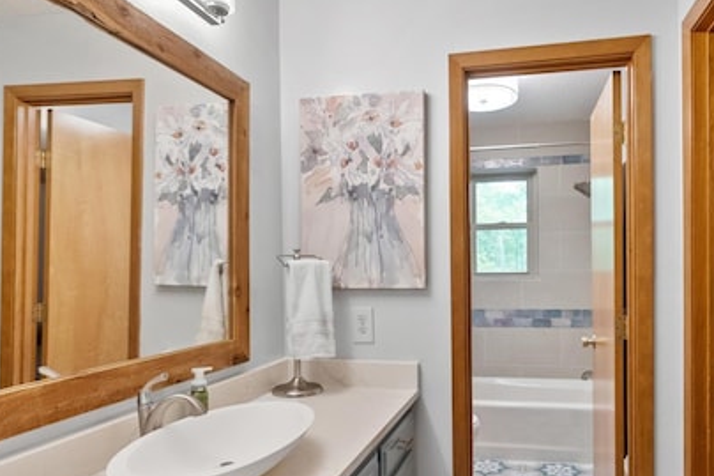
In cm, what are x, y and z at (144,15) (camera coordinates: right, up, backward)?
(-53, 57, -141)

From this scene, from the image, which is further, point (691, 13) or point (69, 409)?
point (691, 13)

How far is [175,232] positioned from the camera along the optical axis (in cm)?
151

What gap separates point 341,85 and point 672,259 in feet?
4.47

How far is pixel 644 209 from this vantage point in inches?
60.8

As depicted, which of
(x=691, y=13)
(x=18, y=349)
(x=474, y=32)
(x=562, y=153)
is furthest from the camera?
(x=562, y=153)

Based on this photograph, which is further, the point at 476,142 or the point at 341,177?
the point at 476,142

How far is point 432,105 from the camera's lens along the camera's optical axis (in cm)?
183

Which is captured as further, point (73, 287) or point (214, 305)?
point (214, 305)

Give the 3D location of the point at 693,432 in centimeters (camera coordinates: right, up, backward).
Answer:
(107, -62, -136)

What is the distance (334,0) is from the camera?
6.53 ft

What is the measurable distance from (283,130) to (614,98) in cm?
127

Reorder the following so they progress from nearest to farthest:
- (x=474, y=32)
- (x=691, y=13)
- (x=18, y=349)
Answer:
(x=18, y=349)
(x=691, y=13)
(x=474, y=32)

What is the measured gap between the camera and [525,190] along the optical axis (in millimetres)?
3687

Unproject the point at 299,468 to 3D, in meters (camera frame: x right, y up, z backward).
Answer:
(-0.12, -0.52, -1.09)

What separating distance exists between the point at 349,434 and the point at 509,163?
9.50 feet

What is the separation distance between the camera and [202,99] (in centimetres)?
164

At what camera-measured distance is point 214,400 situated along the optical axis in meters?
1.54

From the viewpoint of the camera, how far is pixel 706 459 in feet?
4.39

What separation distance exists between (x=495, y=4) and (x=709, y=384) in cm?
149

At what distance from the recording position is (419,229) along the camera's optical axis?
1.78 meters

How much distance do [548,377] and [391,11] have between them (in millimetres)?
2766

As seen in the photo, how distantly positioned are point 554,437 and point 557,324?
0.95m
